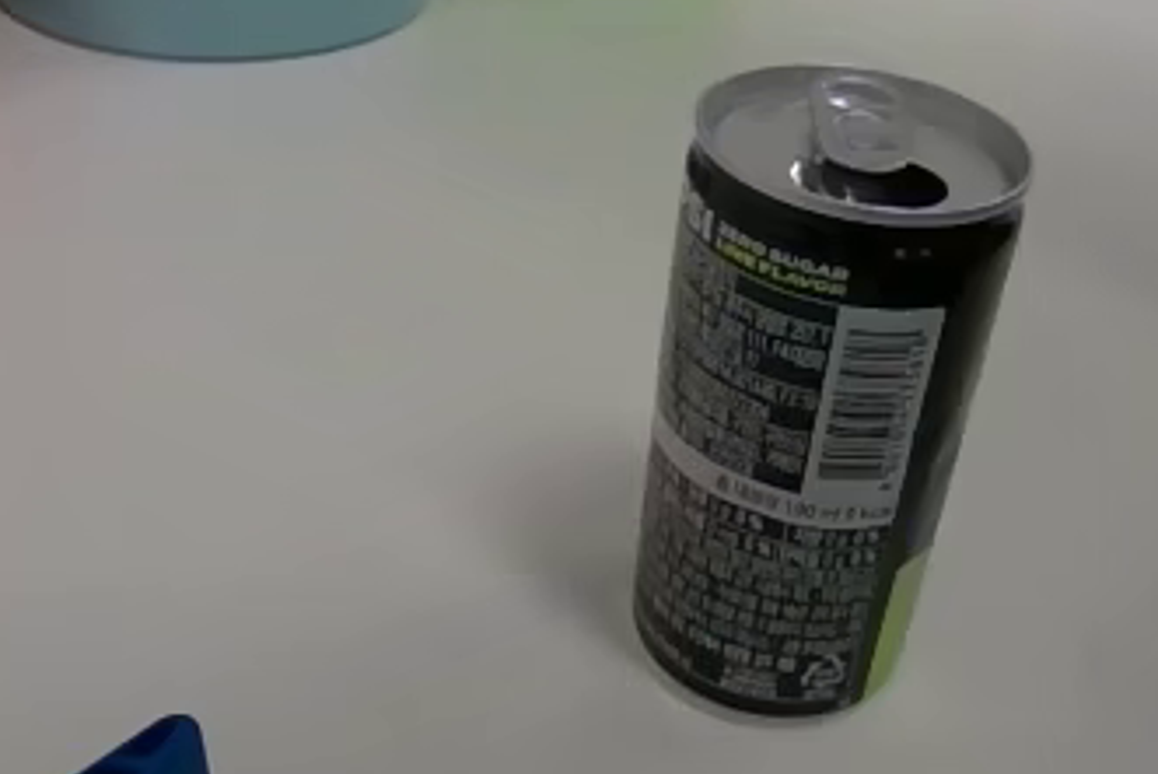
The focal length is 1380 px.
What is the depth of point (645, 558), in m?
0.246
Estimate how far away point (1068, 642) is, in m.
0.269
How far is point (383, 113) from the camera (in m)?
0.437
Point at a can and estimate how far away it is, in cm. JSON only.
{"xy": [830, 408], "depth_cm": 20.5}
